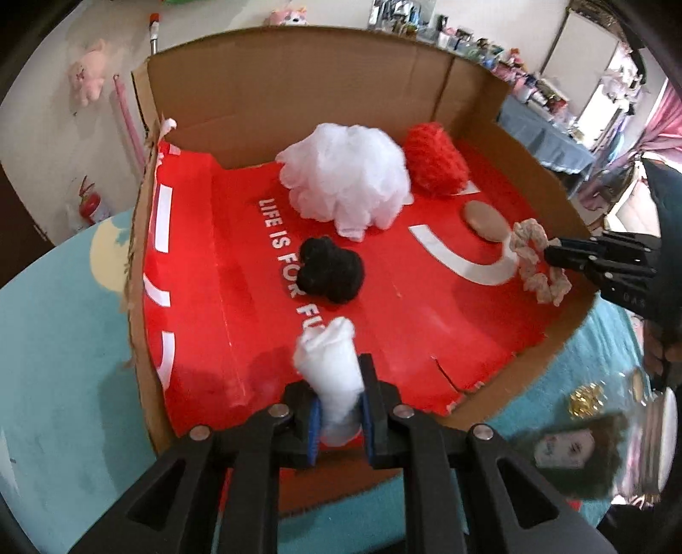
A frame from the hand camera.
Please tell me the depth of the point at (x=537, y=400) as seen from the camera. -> It's 16 centimetres away.
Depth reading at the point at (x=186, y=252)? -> Close to 14 centimetres.
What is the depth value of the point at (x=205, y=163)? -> The camera is 18 centimetres from the point at (x=205, y=163).
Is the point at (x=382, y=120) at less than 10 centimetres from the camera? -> nope
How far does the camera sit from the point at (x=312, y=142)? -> Close to 14 centimetres.
